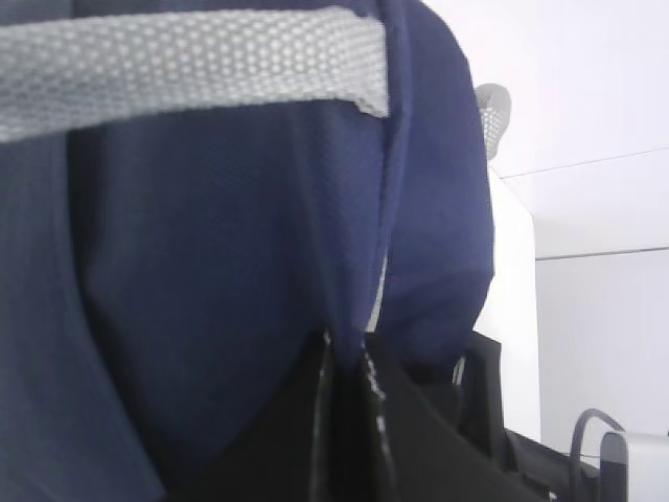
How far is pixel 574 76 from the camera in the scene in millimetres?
727

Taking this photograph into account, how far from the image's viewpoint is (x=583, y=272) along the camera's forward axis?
3.362 feet

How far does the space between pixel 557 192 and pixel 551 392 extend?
0.373 m

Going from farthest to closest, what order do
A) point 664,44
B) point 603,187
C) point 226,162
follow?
point 603,187, point 664,44, point 226,162

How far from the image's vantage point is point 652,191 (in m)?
0.885

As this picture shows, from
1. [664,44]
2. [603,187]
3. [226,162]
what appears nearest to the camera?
[226,162]

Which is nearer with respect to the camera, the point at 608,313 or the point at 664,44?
the point at 664,44

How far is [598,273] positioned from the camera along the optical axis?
1011 mm

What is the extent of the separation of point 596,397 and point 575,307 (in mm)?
169

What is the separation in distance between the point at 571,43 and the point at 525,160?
241 millimetres

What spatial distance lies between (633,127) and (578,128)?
7.5 cm

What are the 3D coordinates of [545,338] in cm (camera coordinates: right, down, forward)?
(41.0, 20.3, 100.9)

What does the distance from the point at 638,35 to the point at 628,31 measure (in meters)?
0.013

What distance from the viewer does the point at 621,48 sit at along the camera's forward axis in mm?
675

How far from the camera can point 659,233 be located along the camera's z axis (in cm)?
97.3

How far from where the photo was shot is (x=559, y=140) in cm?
83.4

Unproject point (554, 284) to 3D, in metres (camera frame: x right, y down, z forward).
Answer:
(0.441, 0.102, 1.037)

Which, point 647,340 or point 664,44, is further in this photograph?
point 647,340

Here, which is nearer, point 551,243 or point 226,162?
point 226,162

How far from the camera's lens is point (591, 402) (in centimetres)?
93.8

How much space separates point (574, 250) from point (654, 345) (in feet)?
0.783

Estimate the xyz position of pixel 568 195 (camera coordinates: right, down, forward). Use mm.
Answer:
(425, -71, 942)

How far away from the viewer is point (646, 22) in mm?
638
